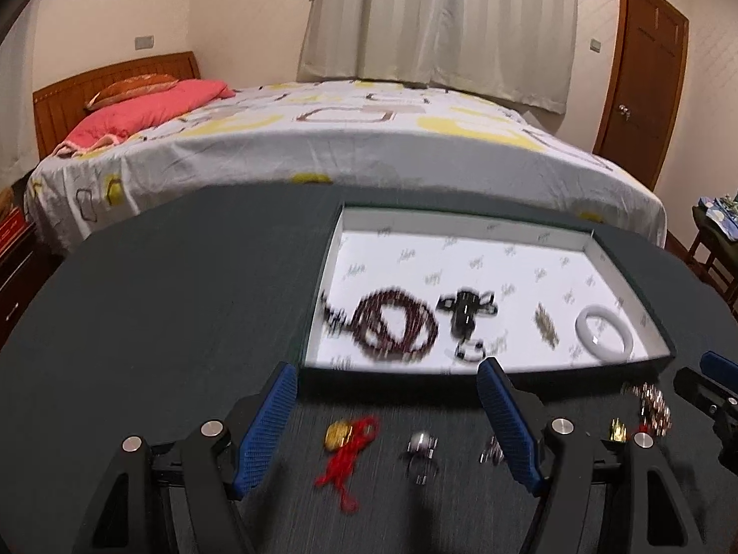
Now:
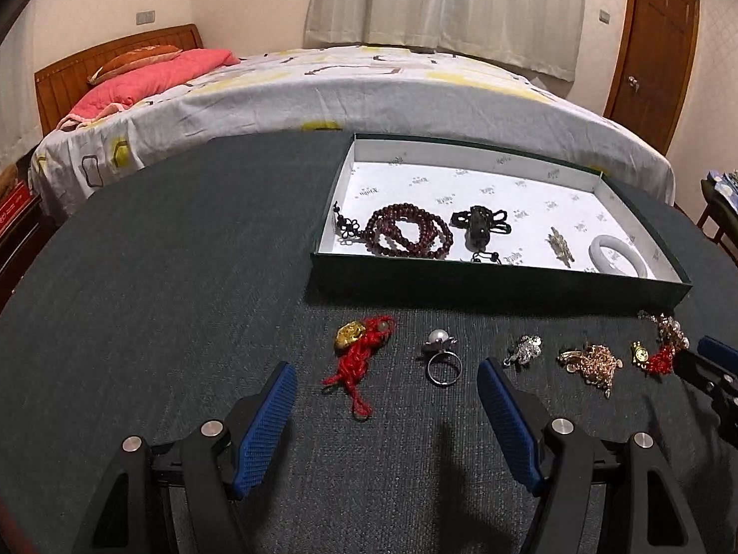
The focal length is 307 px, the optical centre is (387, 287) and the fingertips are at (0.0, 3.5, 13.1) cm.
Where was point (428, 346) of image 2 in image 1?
[410, 450]
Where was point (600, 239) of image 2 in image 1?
[587, 310]
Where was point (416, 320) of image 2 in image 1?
[400, 419]
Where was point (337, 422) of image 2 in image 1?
[328, 515]
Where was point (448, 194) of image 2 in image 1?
[436, 270]
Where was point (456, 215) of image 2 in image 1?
[443, 301]
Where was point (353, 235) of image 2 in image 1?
[339, 326]
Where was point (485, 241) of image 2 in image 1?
[470, 330]
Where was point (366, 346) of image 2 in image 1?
[352, 450]
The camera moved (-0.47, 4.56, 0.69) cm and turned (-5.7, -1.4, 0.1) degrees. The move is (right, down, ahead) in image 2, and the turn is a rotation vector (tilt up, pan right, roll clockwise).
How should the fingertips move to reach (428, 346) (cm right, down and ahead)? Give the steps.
In image 1: (410, 450)
Lens distortion: too large to triangulate
Estimated depth: about 16.3 cm
Right of the camera = (x - centre x) * depth / focal length = (428 - 387) * 16.3 / 307 = 2.2 cm
Down from the camera = (y - centre y) * depth / focal length = (346 - 287) * 16.3 / 307 = 3.1 cm
From the fingertips = (right, down, depth) - fingertips = (2.2, 3.1, 16.3) - (0.0, 3.5, 13.1) = (2.2, -0.4, 3.2) cm
Would the fingertips close on that exact spot? no
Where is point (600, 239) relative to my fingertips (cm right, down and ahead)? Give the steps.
In image 1: (587, 310)
Lens distortion: too large to triangulate
Estimated depth: about 24.3 cm
Right of the camera: about 20.6 cm
Down from the camera: about -4.6 cm
From the fingertips = (right, down, depth) - fingertips = (20.6, -4.6, 24.3) - (0.0, 3.5, 13.1) = (20.6, -8.1, 11.2) cm
Would the fingertips close on that exact spot? no
